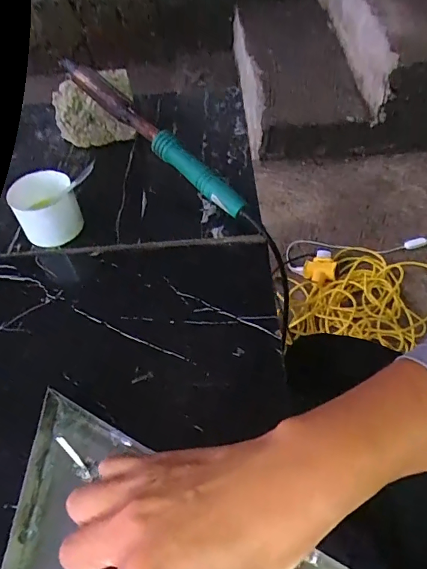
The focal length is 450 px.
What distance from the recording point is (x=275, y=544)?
0.734ft

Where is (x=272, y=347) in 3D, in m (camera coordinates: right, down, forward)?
(0.051, 0.055, 0.395)

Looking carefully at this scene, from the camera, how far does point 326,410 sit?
0.881 feet

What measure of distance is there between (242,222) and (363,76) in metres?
1.354

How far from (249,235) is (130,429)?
0.231 m

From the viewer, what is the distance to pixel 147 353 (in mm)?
401

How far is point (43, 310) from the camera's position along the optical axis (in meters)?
0.438

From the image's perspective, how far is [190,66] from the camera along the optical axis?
99.19 inches

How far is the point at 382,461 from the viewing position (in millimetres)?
250

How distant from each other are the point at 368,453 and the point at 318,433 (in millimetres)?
28

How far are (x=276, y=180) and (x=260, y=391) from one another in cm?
119.5

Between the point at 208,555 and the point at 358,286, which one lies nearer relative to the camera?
the point at 208,555

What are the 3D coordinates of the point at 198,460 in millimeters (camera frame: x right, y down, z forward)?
(-9, 100, 256)

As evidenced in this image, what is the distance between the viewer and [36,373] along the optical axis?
39.4 cm

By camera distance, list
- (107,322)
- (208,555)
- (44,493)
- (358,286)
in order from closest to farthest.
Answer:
1. (208,555)
2. (44,493)
3. (107,322)
4. (358,286)

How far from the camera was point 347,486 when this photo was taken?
0.238 meters

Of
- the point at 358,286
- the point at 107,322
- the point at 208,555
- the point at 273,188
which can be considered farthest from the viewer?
the point at 273,188

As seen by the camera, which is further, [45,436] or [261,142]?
[261,142]

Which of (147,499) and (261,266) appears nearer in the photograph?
(147,499)

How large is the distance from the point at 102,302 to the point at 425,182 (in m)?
1.319

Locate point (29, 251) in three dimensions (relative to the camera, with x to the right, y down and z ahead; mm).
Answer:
(-198, -35, 488)

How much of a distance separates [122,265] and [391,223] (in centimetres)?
109.9

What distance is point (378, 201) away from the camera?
1.400 metres
